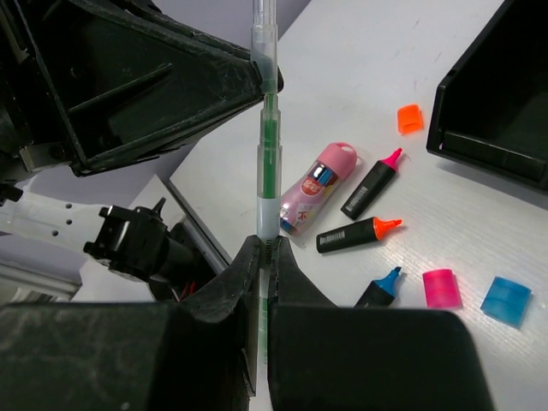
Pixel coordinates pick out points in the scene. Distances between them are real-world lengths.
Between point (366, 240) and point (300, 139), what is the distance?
0.214 m

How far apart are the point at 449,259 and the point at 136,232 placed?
34.8 cm

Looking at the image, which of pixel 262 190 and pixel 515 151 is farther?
pixel 515 151

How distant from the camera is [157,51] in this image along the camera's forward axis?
124 millimetres

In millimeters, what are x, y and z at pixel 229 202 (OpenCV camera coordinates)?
(-85, -1, 542)

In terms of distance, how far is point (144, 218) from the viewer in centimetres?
42.0

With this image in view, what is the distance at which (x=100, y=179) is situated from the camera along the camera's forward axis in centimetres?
67.1

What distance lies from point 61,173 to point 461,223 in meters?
0.670

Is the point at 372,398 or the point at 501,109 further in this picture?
the point at 501,109

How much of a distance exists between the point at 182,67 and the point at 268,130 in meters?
0.039

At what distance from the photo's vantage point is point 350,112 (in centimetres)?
47.4

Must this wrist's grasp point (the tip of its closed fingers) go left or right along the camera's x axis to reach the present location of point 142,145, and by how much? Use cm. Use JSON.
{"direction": "left", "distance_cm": 4.9}

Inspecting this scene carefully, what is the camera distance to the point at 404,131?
401 millimetres

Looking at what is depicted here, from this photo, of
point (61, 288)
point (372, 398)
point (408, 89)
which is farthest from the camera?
point (61, 288)

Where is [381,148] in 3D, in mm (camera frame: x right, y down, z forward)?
(123, -67, 414)

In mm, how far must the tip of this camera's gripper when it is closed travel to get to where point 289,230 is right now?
255

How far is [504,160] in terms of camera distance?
0.933 feet

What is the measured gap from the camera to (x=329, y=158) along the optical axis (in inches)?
15.98

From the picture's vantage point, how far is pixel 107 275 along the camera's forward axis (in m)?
0.654

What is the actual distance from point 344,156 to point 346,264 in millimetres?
128

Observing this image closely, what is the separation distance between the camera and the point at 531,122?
32.1 centimetres

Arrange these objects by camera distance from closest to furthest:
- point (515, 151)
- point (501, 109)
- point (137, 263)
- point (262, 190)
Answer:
point (262, 190) → point (515, 151) → point (501, 109) → point (137, 263)

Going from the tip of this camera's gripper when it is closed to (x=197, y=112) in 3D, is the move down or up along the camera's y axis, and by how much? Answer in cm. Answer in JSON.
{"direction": "up", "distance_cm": 5.3}

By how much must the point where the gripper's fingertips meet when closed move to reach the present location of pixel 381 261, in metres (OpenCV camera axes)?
(0.109, 0.042, 0.198)

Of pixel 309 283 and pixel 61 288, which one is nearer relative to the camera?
pixel 309 283

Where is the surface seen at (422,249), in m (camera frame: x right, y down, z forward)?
(0.138, 0.046, 0.328)

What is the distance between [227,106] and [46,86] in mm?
77
